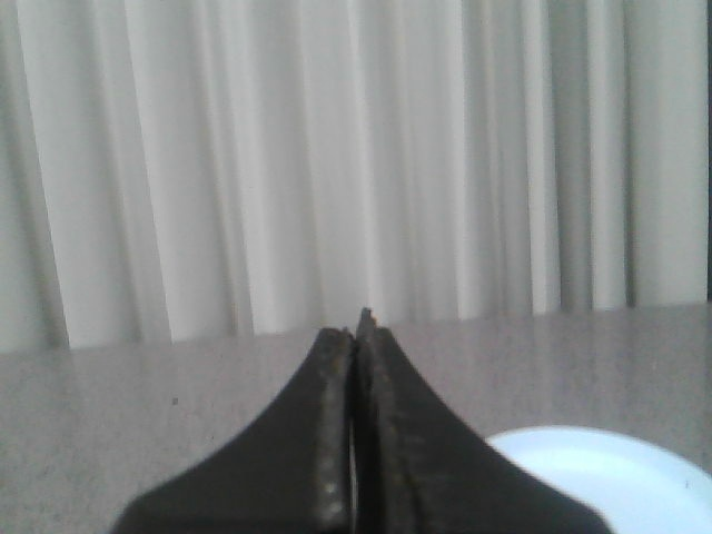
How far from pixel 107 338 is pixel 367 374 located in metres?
0.844

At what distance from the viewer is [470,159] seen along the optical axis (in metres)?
0.766

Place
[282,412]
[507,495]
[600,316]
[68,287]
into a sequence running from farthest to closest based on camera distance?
[68,287]
[600,316]
[282,412]
[507,495]

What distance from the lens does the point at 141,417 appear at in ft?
1.965

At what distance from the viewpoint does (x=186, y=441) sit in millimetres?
539

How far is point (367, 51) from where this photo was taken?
29.62 inches

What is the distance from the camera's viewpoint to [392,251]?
31.68 inches

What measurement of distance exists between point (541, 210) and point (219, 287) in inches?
19.29

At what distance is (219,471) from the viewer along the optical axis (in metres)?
0.065

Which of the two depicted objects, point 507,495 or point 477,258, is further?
point 477,258

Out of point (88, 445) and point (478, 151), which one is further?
point (478, 151)

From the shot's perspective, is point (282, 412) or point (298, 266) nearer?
point (282, 412)

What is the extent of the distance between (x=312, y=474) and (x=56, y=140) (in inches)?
33.56

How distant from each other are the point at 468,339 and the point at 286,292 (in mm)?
277

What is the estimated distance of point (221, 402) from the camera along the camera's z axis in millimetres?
615

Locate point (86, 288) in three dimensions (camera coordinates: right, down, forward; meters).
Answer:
(-0.406, 0.070, 0.825)

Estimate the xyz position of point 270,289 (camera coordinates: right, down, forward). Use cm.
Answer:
(-12.7, 7.0, 80.5)

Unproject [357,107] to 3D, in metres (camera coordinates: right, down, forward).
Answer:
(0.001, -0.189, 0.764)

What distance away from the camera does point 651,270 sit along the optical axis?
0.809 metres

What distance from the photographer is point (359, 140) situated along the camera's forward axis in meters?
0.771

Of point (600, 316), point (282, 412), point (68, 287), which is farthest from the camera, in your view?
point (68, 287)

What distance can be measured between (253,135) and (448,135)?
0.908ft

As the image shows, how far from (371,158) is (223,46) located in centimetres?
26.0
